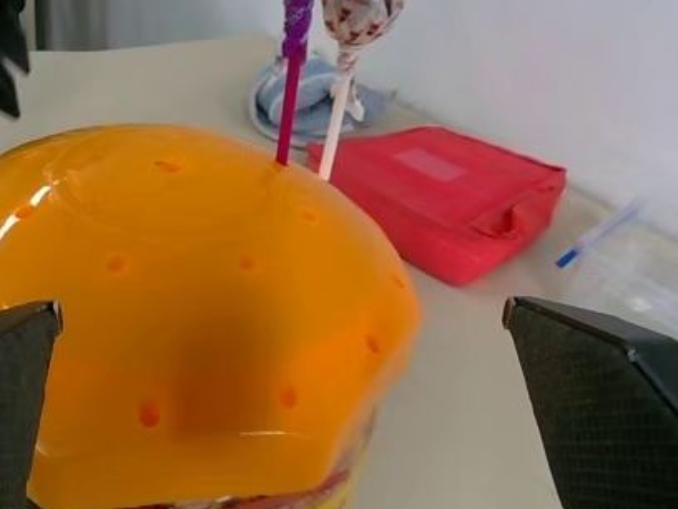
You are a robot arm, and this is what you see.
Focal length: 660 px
Camera-to-point at (268, 383) range? Answer: 13.3 cm
Which sits closer to the camera, the point at (93, 276) or the point at (675, 348), in this frame? Answer: the point at (675, 348)
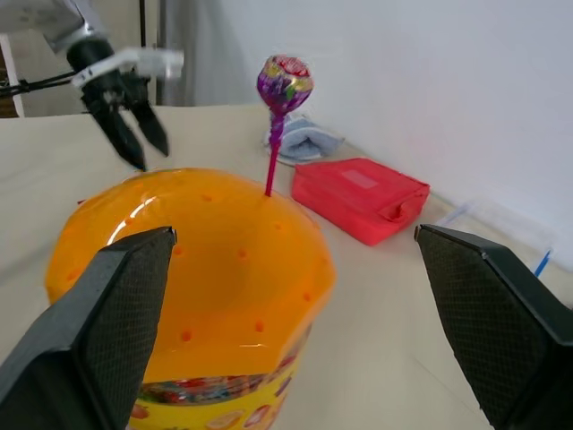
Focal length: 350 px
Camera-to-point at (216, 227) range? Answer: 16.7 cm
Which sits closer to the camera, the point at (99, 205) or the point at (120, 288), in this frame? Answer: the point at (120, 288)
